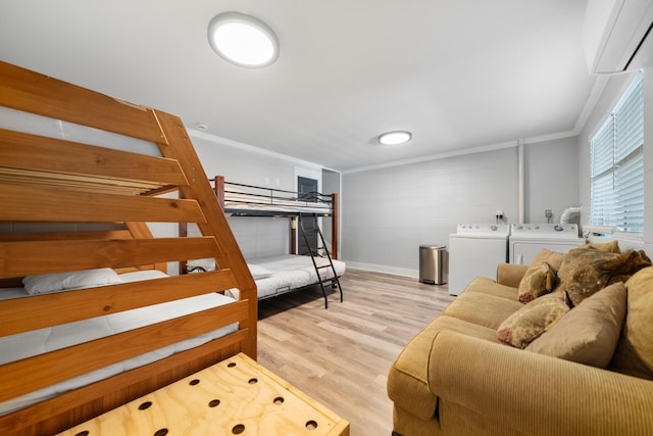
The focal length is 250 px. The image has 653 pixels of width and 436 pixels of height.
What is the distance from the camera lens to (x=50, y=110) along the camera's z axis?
81 centimetres

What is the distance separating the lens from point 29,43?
66.2 inches

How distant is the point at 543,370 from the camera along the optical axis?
0.72 metres

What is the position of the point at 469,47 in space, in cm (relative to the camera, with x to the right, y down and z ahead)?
(99, -118, 170)

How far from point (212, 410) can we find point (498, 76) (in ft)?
9.26

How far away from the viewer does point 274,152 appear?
14.2ft

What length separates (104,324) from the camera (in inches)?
41.4

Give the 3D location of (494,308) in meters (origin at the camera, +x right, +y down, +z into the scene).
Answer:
(1.16, 0.63, 1.71)

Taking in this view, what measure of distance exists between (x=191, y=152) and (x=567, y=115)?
12.7ft

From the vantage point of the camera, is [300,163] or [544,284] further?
[300,163]

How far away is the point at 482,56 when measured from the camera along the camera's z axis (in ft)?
5.90

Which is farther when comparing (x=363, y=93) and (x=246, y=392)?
(x=363, y=93)

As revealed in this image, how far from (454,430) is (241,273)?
1077 millimetres

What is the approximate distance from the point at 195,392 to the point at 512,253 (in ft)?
12.0

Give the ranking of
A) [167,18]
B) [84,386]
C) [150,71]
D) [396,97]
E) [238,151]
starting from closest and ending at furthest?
1. [84,386]
2. [167,18]
3. [150,71]
4. [396,97]
5. [238,151]

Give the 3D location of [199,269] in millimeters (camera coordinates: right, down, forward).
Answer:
(-1481, 595, 2875)

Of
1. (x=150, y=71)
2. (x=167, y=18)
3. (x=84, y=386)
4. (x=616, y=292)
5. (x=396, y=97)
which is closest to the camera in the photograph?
(x=84, y=386)

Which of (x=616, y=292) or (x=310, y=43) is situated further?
(x=310, y=43)

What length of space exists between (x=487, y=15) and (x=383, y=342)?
2456 millimetres

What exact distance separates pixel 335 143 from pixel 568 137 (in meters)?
3.18

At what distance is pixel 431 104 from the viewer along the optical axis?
100 inches

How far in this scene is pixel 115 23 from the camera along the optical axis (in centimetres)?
151

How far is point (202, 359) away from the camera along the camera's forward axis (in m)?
1.03
